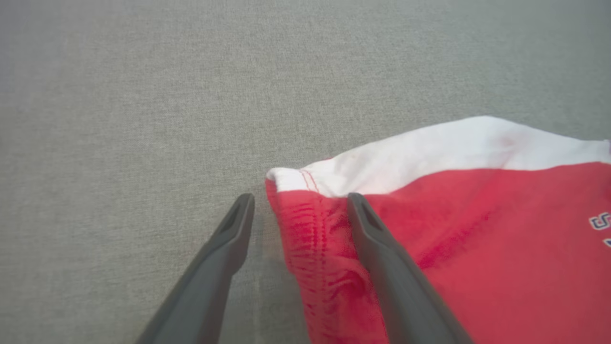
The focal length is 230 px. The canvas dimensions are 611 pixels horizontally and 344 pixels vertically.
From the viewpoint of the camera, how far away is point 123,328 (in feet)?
0.357

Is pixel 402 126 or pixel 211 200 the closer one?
pixel 211 200

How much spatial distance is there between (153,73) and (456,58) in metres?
0.258

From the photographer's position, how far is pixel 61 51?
0.160 m

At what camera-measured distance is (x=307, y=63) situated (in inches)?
7.21

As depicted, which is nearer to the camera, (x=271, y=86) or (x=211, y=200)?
(x=211, y=200)

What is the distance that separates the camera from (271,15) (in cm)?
20.4

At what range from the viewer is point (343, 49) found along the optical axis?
0.196 m

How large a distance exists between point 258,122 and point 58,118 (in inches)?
4.94

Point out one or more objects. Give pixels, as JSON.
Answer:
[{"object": "garment", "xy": [477, 215]}]

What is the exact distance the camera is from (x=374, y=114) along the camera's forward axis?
17.3 centimetres

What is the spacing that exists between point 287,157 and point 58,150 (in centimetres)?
13.7

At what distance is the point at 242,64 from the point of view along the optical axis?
174 millimetres

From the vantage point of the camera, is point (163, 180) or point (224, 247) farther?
point (163, 180)

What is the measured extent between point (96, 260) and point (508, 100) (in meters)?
0.324

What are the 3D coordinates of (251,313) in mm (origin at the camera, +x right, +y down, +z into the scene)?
(-28, 68, 119)

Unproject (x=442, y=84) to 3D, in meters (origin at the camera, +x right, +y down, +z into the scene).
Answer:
(0.116, -0.084, 0.197)

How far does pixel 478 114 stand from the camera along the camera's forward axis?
19.0cm
